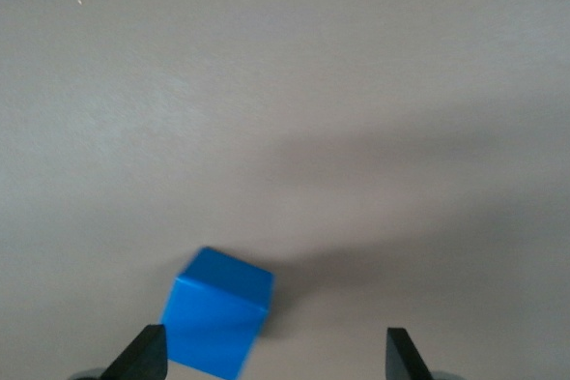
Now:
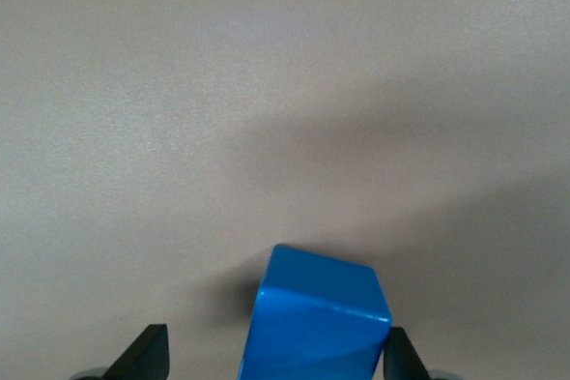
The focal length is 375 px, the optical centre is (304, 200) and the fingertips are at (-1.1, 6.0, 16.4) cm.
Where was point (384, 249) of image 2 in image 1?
[283, 259]
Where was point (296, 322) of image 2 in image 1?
[201, 304]
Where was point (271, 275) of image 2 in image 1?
[189, 269]
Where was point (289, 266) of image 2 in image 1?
[205, 263]
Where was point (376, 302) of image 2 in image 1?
[262, 297]
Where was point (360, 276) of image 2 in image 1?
[259, 276]
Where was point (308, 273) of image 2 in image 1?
[219, 270]
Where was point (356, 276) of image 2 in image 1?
[255, 276]
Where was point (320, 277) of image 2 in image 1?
[227, 274]
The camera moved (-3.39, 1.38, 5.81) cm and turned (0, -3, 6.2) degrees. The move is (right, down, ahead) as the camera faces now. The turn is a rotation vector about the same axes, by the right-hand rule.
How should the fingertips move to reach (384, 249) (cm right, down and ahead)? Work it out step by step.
Match in image 1: (283, 259)
Lens distortion: small
Without the rotation = (283, 259) rotated by (0, 3, -6.2) degrees = (309, 260)
Parallax in x = 309 - 384 = -75 px
Pixels from centre = 309 - 304 = 5 px
Depth = (focal length · move right - pixels from centre · move ahead) / parallax = (375 · (-3.39) - 5 · 5.81) / (-75) = (-1271.25 - 29.05) / (-75) = -1300.3 / (-75) = 17.3 cm
Right of the camera = (x - centre x) · depth / focal length = (384 - 304) · 17.3 / 375 = 3.7 cm
Down from the camera = (y - centre y) · depth / focal length = (249 - 200) · 17.3 / 375 = 2.3 cm
Offset = (right, down, depth) - fingertips = (3.7, 2.3, 17.3) - (-1.1, 6.0, 16.4) = (4.8, -3.7, 0.9) cm
Between the fingers? no
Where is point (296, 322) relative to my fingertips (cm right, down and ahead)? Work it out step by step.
Match in image 1: (201, 304)
Lens distortion: small
Without the rotation = (201, 304) rotated by (0, 3, -6.2) degrees = (233, 312)
Parallax in x = 233 - 296 = -63 px
Pixels from centre = 233 - 304 = -71 px
Depth = (focal length · move right - pixels from centre · move ahead) / parallax = (375 · (-3.39) - (-71) · 5.81) / (-63) = (-1271.25 - (-412.51)) / (-63) = -858.74 / (-63) = 13.6 cm
Right of the camera = (x - centre x) · depth / focal length = (296 - 304) · 13.6 / 375 = -0.3 cm
Down from the camera = (y - centre y) · depth / focal length = (322 - 200) · 13.6 / 375 = 4.4 cm
Offset = (right, down, depth) - fingertips = (-0.3, 4.4, 13.6) - (-1.1, 6.0, 16.4) = (0.8, -1.6, -2.8) cm
Between the fingers? no
